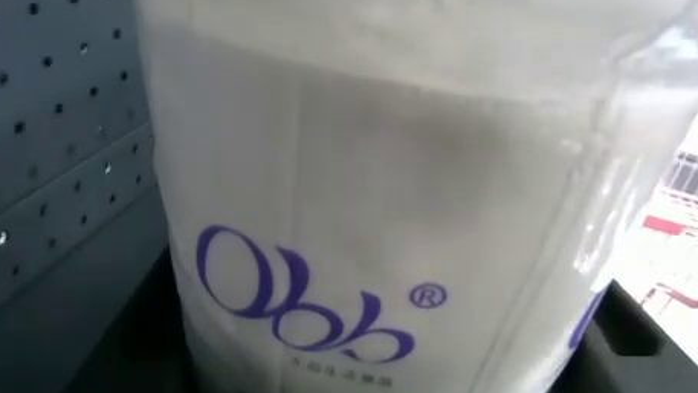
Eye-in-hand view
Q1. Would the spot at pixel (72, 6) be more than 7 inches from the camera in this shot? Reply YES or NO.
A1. YES

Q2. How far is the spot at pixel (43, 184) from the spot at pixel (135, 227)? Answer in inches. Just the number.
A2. 2.5

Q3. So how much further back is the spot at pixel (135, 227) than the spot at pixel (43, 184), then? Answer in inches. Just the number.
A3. 1.9

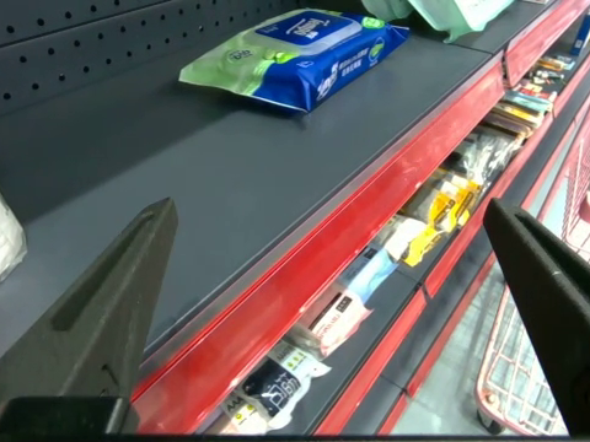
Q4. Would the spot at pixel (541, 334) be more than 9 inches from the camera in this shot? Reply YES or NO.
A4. NO

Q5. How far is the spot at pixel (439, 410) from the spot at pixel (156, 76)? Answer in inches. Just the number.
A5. 42.4

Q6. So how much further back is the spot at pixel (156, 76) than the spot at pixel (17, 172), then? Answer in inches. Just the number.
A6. 4.2

